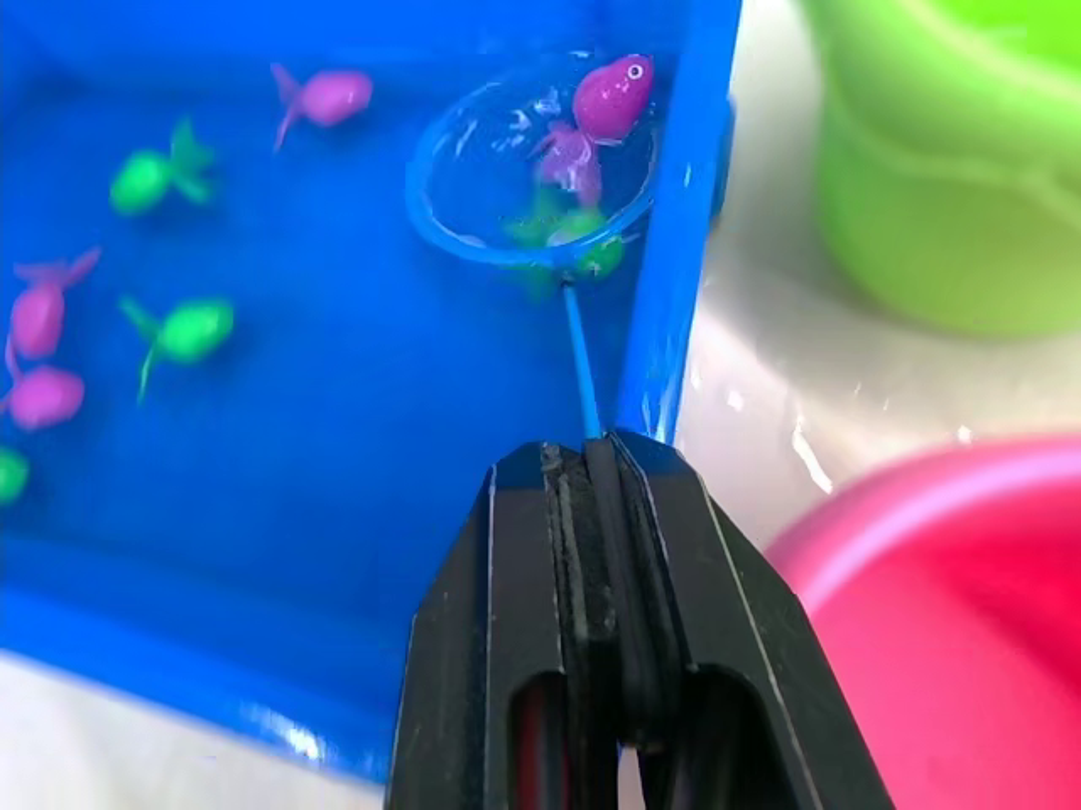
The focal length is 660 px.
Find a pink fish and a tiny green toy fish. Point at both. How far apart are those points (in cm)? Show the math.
Pink fish: at (331, 97), depth ≈ 20.4 cm
Tiny green toy fish: at (147, 172), depth ≈ 20.9 cm
Offset in the image plane ≈ 6.5 cm
Depth offset = 20.9 - 20.4 = 0.5 cm
Straight-line distance = sqrt(offset in the image plane^2 + depth offset^2) = sqrt(6.5^2 + 0.5^2) = 6.5 cm
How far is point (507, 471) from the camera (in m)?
0.08
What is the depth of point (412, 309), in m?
0.19
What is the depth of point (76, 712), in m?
0.18
